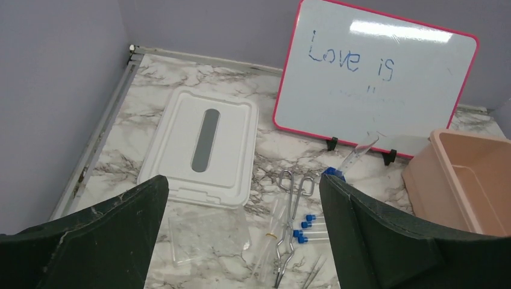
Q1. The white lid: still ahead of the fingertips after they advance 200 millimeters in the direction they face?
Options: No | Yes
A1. Yes

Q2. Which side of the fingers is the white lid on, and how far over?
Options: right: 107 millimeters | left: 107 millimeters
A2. left: 107 millimeters

